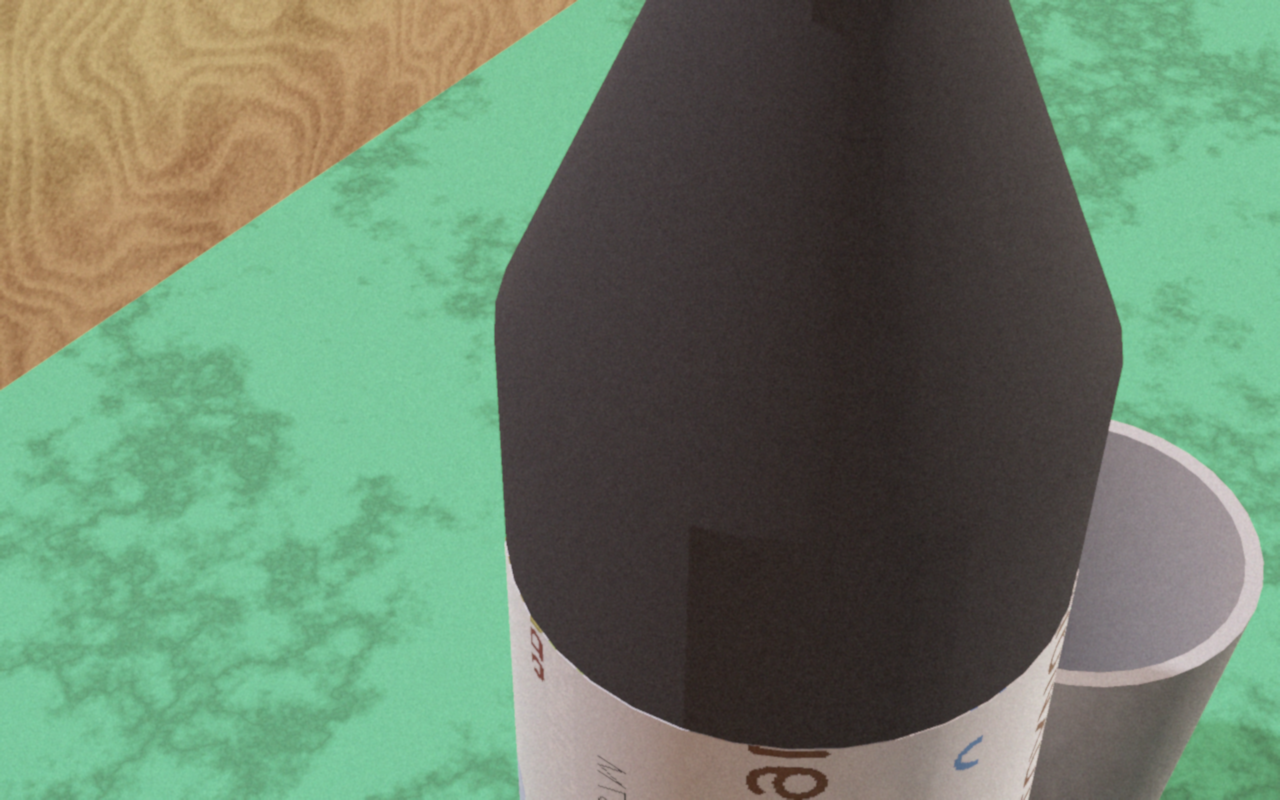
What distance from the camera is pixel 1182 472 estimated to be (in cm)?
36.7

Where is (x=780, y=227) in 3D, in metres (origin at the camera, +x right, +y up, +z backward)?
(0.014, 0.018, -0.208)

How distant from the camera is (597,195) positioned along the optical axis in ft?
0.73

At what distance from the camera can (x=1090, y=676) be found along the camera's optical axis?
0.33 m

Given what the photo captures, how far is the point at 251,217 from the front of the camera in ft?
2.03

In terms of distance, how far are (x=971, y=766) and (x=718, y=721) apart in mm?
36

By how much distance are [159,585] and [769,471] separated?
0.912 ft

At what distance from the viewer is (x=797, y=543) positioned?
0.22 meters

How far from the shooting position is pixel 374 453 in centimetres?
49.6

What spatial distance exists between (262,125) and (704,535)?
1.350ft

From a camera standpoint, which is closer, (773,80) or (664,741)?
(773,80)

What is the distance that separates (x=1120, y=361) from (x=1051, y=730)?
0.385 ft

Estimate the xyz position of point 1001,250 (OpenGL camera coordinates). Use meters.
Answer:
(0.038, 0.016, -0.215)

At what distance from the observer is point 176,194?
23.07 inches

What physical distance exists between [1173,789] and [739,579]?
23.0 centimetres

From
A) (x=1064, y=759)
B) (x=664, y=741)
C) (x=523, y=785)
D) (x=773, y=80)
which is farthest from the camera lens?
(x=1064, y=759)

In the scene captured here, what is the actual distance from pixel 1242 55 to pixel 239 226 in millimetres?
312

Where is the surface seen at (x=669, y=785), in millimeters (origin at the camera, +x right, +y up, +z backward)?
(4, -48, -254)

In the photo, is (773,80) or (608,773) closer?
(773,80)

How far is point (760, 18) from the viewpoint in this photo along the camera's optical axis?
0.665 ft

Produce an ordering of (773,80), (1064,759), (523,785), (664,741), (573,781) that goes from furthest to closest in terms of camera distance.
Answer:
(1064,759), (523,785), (573,781), (664,741), (773,80)

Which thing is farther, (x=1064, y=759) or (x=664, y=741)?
(x=1064, y=759)

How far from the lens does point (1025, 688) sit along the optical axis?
0.26 metres
